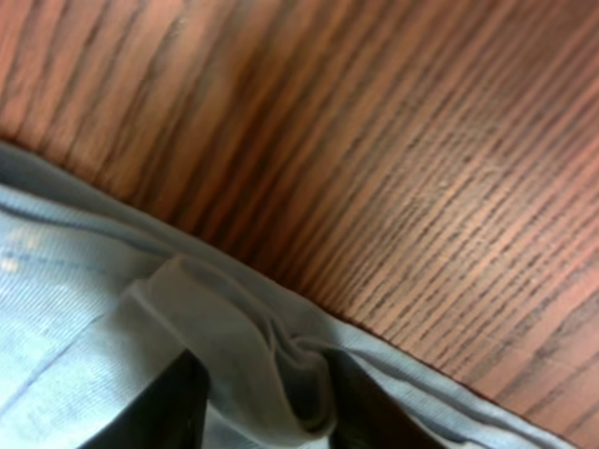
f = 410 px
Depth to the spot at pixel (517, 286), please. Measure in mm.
Maybe 93 millimeters.
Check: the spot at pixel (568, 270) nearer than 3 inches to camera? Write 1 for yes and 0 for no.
0
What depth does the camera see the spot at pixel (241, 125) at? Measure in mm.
Roughly 77 millimeters.
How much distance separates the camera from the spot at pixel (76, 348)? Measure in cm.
Roughly 8.4 centimeters from the viewpoint.
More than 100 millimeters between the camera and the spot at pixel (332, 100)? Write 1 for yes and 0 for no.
0
